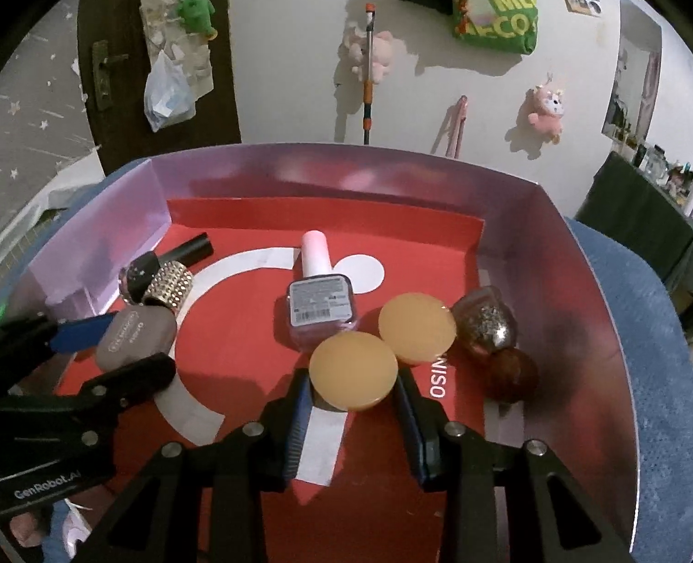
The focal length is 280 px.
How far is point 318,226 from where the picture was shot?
0.655 ft

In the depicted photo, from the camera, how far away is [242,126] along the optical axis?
126.3 centimetres

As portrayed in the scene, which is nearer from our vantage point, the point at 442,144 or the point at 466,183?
the point at 466,183

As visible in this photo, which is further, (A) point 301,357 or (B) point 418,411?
(A) point 301,357

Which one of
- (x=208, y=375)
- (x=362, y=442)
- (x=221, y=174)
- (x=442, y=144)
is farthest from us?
(x=442, y=144)

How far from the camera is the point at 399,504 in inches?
3.33

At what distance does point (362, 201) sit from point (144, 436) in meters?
0.192

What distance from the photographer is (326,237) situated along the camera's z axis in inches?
7.83

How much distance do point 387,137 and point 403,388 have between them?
1.286 metres

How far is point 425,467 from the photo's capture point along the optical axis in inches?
2.43

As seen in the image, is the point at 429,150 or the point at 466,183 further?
the point at 429,150

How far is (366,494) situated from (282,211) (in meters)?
0.182

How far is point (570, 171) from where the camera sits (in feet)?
3.122

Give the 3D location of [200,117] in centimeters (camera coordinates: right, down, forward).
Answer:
(-63.4, -72.7, 95.6)

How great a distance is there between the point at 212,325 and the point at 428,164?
16.2 cm

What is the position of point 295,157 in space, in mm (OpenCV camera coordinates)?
(-35, -85, 177)

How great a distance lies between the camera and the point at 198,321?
0.154m

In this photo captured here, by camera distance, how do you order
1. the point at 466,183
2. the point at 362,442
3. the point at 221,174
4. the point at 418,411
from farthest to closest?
1. the point at 221,174
2. the point at 466,183
3. the point at 362,442
4. the point at 418,411

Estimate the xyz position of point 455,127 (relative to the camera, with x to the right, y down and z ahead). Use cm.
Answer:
(45.8, -67.0, 101.7)

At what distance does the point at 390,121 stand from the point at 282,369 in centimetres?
125.3

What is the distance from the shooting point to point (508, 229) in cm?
16.6

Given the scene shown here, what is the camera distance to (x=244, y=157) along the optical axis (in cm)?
18.4

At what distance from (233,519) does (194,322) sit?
136 millimetres
